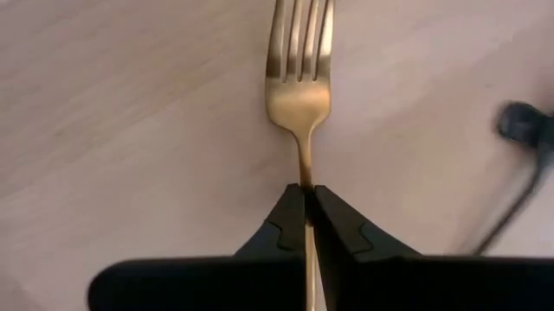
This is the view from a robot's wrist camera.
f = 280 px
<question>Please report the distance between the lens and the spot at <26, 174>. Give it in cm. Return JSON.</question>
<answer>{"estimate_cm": 9.3}</answer>
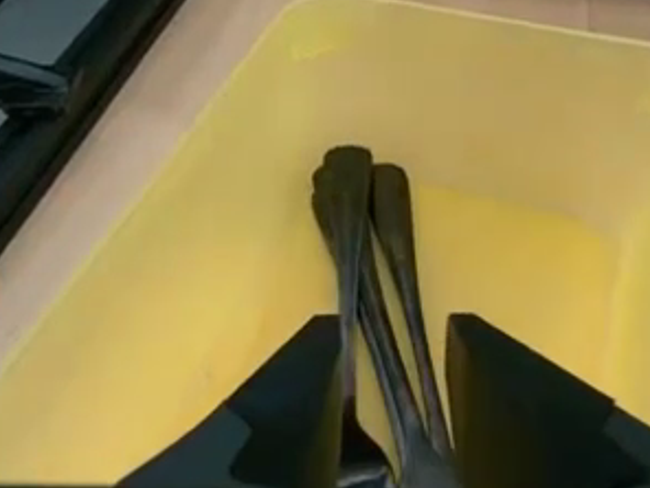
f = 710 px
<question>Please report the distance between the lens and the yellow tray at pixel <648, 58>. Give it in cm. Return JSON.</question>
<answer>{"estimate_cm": 19.6}</answer>
